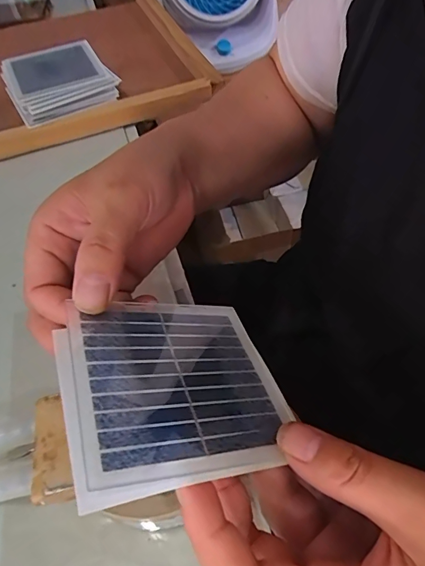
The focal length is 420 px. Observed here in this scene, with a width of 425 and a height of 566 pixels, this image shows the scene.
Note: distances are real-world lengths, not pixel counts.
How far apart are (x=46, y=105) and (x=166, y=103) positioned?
123mm

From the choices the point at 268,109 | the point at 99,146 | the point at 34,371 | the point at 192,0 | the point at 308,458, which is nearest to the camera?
the point at 308,458

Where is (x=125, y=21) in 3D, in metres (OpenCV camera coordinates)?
(-0.121, -0.366, 0.592)

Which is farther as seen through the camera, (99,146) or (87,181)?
(99,146)

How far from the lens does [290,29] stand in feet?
1.019

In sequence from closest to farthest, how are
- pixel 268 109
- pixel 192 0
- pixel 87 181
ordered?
pixel 87 181 → pixel 268 109 → pixel 192 0

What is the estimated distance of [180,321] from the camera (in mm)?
214

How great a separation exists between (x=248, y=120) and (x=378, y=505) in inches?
10.21

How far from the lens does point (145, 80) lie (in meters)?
0.515

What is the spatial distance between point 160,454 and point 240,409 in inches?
1.67

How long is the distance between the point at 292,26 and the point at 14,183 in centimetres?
30.9

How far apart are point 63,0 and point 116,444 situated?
2.528 ft

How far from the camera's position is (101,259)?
19.4 cm

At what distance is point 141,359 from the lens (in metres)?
0.185

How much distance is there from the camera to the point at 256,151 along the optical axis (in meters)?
0.316

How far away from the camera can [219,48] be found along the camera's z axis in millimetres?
829

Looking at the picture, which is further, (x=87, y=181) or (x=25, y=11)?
(x=25, y=11)

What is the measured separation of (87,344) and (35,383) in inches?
5.28

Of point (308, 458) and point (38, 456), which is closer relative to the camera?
point (308, 458)

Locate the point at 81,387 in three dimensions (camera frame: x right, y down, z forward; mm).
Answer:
(-50, 40, 165)

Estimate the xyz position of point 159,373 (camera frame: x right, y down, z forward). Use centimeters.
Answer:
(-2.3, 3.9, 18.4)

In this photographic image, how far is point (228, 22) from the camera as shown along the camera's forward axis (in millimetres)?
818

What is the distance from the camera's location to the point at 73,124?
1.467ft
